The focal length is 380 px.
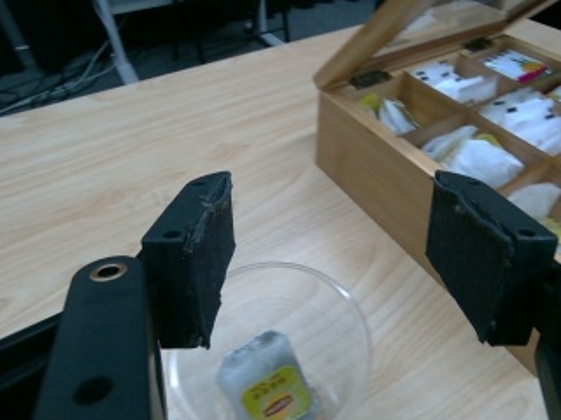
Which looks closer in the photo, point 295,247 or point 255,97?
point 295,247

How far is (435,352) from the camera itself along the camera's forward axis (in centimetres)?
22.0

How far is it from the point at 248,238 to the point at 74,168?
0.183 m

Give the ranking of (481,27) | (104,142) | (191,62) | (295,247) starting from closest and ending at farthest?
(295,247) → (481,27) → (104,142) → (191,62)

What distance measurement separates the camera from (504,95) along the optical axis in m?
0.279

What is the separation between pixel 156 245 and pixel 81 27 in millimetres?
2336

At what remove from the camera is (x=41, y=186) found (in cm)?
33.9

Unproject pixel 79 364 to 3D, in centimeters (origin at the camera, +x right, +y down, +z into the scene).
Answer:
(-2.7, 2.1, 5.3)

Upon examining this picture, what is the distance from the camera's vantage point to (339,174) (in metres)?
0.314

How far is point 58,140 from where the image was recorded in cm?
38.4

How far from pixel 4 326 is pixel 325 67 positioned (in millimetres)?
272

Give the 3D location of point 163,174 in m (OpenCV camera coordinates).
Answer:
(-0.102, -0.032, 0.345)

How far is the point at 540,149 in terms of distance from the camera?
23.5cm

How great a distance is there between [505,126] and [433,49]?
100mm

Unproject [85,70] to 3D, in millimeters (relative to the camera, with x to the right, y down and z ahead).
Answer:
(-957, -686, 1932)

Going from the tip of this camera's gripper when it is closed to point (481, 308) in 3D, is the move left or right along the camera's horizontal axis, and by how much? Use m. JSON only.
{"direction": "right", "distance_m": 0.032}

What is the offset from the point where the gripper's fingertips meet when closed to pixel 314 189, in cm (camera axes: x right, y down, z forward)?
(1.7, -1.3, 21.6)

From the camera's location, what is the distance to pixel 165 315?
81mm

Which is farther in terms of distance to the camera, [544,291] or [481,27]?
[481,27]

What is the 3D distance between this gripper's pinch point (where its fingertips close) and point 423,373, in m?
0.160

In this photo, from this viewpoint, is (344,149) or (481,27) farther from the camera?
(481,27)

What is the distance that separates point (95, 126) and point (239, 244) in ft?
0.735

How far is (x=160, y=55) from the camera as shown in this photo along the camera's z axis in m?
2.077

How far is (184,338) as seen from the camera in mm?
83

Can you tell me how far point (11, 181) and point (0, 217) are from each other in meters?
0.046

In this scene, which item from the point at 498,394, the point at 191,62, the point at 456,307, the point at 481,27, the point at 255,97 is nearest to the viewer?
the point at 498,394

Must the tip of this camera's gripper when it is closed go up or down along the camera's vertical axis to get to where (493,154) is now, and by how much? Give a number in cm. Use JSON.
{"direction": "up", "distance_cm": 3.2}
